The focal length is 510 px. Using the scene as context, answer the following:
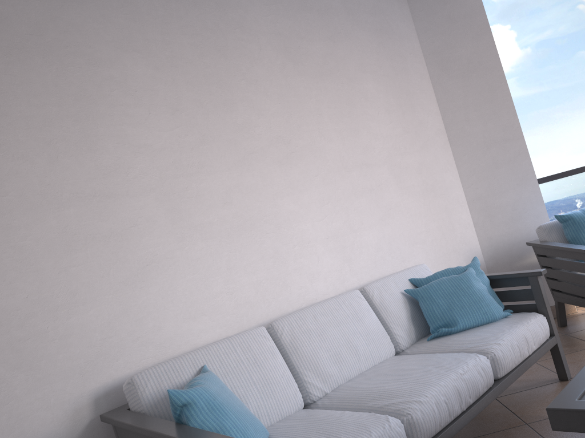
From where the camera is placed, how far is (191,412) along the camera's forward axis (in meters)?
1.55

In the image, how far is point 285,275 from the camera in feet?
8.63

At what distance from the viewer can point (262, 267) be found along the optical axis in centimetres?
254

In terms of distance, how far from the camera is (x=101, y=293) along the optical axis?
78.1 inches

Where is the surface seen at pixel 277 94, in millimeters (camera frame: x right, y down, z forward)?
(-87, -711, 2901)

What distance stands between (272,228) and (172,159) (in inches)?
24.9

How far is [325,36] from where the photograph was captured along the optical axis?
333 cm

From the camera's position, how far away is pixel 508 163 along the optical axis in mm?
4073

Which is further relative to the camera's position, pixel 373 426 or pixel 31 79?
pixel 31 79

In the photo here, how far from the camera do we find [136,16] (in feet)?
7.83

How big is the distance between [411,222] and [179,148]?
1.78 m

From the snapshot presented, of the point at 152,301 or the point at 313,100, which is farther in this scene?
the point at 313,100

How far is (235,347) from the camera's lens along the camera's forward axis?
208 cm

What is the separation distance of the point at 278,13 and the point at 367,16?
94 cm

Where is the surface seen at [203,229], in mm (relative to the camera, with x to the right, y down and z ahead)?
(-416, 49, 2359)

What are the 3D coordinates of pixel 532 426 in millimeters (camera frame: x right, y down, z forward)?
(1079, 935, 2275)

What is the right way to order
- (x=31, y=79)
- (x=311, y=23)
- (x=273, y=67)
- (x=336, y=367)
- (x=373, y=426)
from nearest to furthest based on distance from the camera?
1. (x=373, y=426)
2. (x=31, y=79)
3. (x=336, y=367)
4. (x=273, y=67)
5. (x=311, y=23)

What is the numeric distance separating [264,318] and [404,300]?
2.72ft

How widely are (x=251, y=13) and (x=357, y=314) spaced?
1.80m

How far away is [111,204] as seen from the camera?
2095 millimetres

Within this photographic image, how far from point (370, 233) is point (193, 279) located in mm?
1307

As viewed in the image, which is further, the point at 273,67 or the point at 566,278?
the point at 566,278

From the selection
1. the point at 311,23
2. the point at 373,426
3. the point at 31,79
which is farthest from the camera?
the point at 311,23
